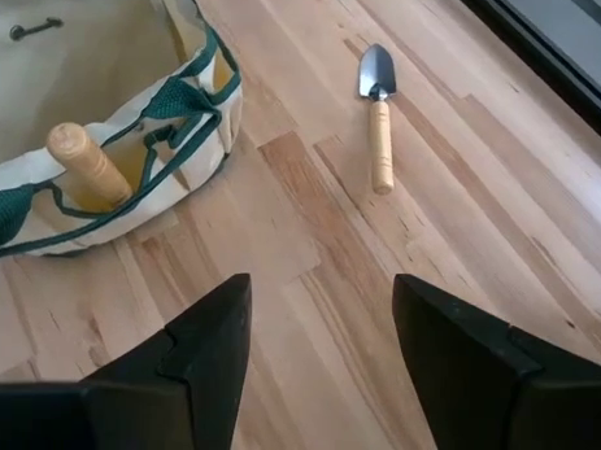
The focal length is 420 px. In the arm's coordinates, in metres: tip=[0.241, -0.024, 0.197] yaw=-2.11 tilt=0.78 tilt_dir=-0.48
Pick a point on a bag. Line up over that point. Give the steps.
Bag: at (5, 60)
Where the gripper would land: (320, 360)
Gap right in the picture ≈ -0.206 m
Gap up in the picture ≈ 0.179 m
Picture right, in the arm's axes = (cos(yaw), sin(yaw)) = (cos(-2.11), sin(-2.11)) = (-0.513, -0.858)
Picture up, in the arm's axes = (-sin(yaw), cos(yaw)) = (0.858, -0.513)
Move = gap right * picture right + gap up * picture up = -0.206 * (-0.513, -0.858) + 0.179 * (0.858, -0.513) = (0.259, 0.085) m
Target = tip + move = (0.241, -0.024) + (0.259, 0.085) = (0.500, 0.061) m
Distance to move = sqrt(0.259^2 + 0.085^2) = 0.273 m
Lined up already (within 0.02 m)? 0.273 >= 0.02, so no
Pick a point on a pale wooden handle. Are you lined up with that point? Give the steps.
Pale wooden handle: at (75, 151)
Where the gripper would land: (320, 360)
Gap right in the picture ≈ -0.098 m
Gap up in the picture ≈ 0.065 m
Picture right, in the arm's axes = (cos(yaw), sin(yaw)) = (cos(-2.11), sin(-2.11)) = (-0.513, -0.858)
Picture up, in the arm's axes = (-sin(yaw), cos(yaw)) = (0.858, -0.513)
Move = gap right * picture right + gap up * picture up = -0.098 * (-0.513, -0.858) + 0.065 * (0.858, -0.513) = (0.106, 0.051) m
Target = tip + move = (0.241, -0.024) + (0.106, 0.051) = (0.347, 0.027) m
Distance to move = sqrt(0.106^2 + 0.051^2) = 0.118 m
Lined up (within 0.02 m)? 0.118 >= 0.02, so no
